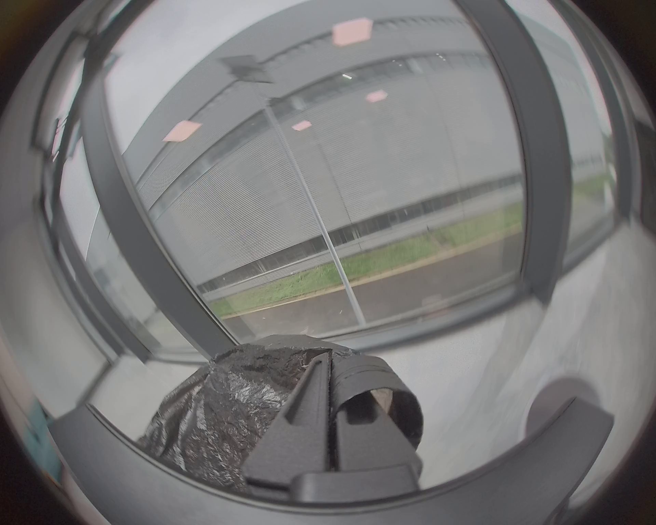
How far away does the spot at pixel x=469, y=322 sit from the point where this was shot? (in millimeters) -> 560 millimeters.
